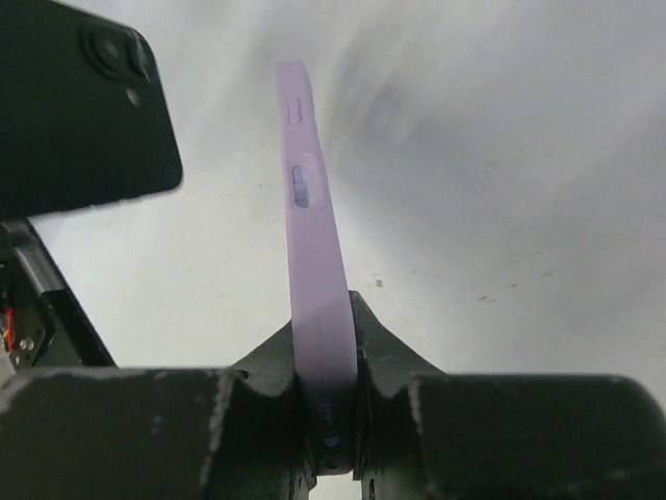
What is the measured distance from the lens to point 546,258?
0.619ft

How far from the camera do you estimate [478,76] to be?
0.198 metres

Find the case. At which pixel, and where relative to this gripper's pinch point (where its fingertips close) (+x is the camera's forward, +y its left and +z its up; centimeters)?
(313, 240), offset (-5.4, 0.4, 2.0)

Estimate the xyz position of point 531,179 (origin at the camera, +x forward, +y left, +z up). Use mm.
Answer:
(190, -91, 34)

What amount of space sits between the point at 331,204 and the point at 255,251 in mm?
183

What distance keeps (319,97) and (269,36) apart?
0.193 feet

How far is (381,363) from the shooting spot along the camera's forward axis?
0.083 meters

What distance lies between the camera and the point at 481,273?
204 mm

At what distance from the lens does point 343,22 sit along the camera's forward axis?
0.764ft

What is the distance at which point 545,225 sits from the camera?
18.8cm

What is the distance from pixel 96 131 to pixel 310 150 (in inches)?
3.43

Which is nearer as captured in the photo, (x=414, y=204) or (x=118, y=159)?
(x=118, y=159)

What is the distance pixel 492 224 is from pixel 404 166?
5.6 centimetres

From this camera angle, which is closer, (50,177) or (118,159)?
(50,177)

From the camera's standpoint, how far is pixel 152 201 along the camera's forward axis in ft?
1.083

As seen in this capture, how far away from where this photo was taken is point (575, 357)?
0.185m

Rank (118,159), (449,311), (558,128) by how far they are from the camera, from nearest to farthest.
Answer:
(118,159)
(558,128)
(449,311)

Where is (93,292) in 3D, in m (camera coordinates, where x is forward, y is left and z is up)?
(0.385, 0.233, -0.038)
